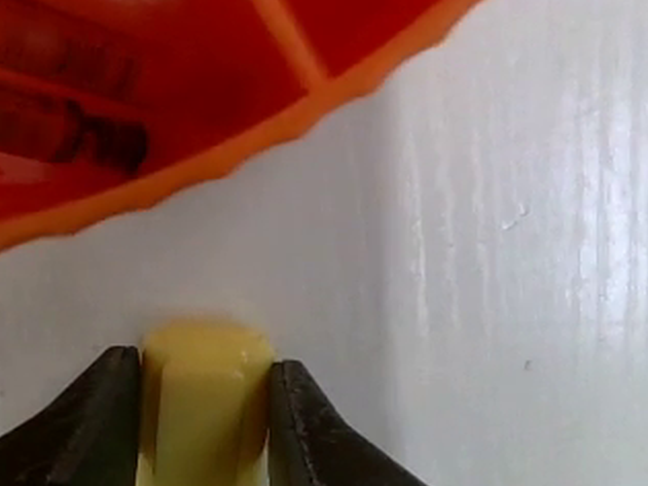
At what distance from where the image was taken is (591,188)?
0.159 m

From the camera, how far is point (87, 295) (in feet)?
0.491

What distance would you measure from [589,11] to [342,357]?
7.8cm

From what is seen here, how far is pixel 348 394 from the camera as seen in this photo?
158 millimetres

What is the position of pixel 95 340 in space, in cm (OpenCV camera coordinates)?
(-4.4, 1.9, 15.1)

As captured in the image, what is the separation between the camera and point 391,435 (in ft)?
0.524

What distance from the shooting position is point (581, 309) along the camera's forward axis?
16.1cm

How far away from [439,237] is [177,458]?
63 millimetres

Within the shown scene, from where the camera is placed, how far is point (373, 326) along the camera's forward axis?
0.157 meters

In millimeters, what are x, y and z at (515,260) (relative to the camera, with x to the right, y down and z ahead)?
(36, 3, 158)

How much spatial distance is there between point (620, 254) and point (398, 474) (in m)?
0.087

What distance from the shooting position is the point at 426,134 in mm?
154

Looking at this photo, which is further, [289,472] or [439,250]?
[439,250]

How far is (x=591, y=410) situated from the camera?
0.538ft

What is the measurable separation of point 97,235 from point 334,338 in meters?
0.049

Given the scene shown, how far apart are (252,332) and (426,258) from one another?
0.036m

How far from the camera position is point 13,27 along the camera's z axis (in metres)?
0.093

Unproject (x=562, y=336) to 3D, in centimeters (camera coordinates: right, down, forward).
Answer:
(4.6, 1.8, 16.1)

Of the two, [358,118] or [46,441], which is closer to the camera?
[46,441]

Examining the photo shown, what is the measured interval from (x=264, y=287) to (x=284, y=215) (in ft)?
0.046

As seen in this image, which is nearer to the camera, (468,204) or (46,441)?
(46,441)
